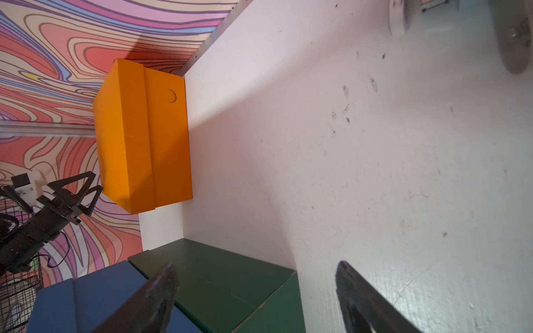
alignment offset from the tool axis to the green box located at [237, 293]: left 25mm and down 122mm
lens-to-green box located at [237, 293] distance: 207mm
